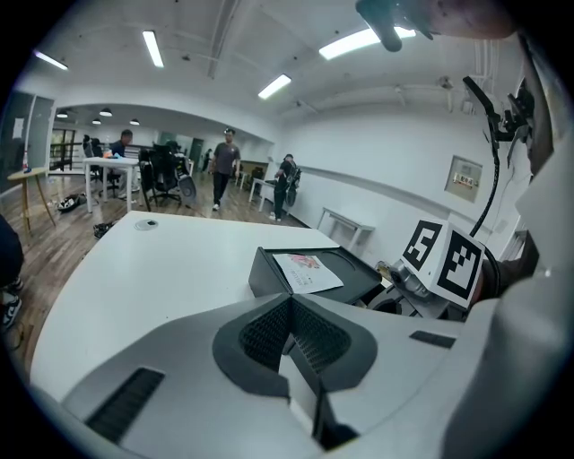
1. Is the point at (253, 160) nearer than 2 m to the camera or not? (Y/N)
N
2. The point at (328, 310) closer than 0.12 m to the lens? (Y/N)
Y
3. What distance separates the point at (258, 192) from the point at (253, 160)?
The distance of the point at (258, 192) from the point at (253, 160) is about 1.48 m.
4. In three-dimensional space, how far apart are the point at (287, 117) and the point at (328, 310)?
The segment joining the point at (287, 117) and the point at (328, 310) has a length of 5.28 m.
5. What's the as-the-crow-flies distance from the point at (391, 161) to the point at (322, 108)?
The distance separating the point at (391, 161) and the point at (322, 108) is roughly 2.35 m.
6. Tell me how far into the scene the point at (287, 117) sits, measured from the camera.
The point at (287, 117) is at a depth of 3.81 m.
